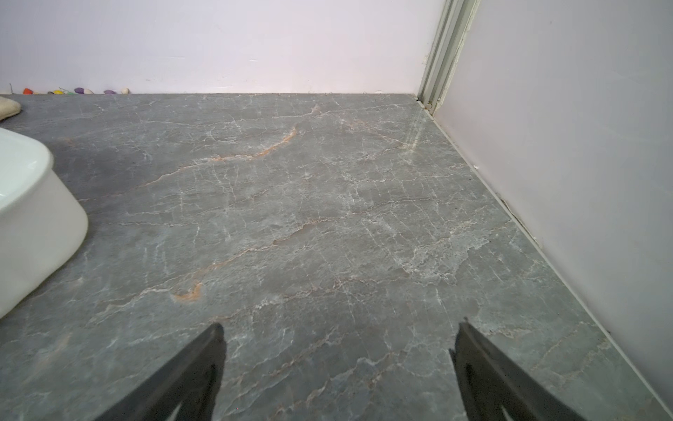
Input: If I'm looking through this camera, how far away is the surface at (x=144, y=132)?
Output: 0.286 m
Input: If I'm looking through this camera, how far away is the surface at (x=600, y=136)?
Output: 0.220 m
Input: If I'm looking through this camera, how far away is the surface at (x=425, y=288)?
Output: 0.190 m
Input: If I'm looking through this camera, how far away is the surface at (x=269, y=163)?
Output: 0.269 m
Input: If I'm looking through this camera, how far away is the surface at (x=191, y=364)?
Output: 0.071 m
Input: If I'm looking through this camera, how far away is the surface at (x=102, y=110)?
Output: 0.308 m
